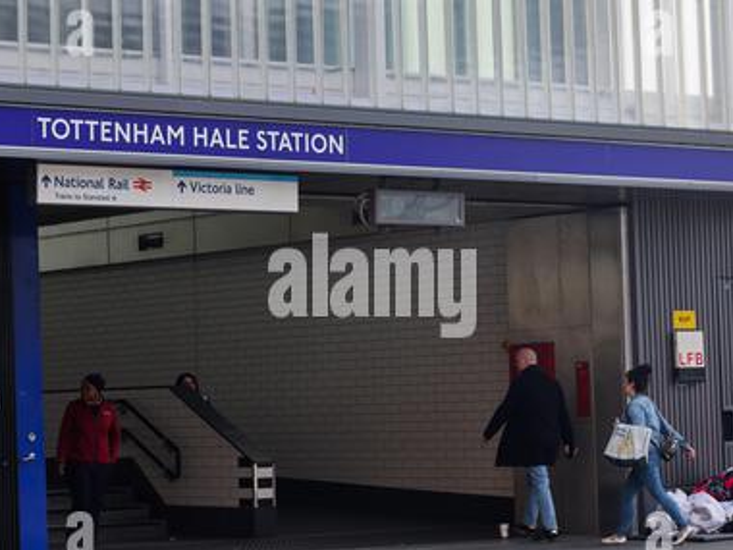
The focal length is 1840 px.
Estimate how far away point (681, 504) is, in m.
16.64
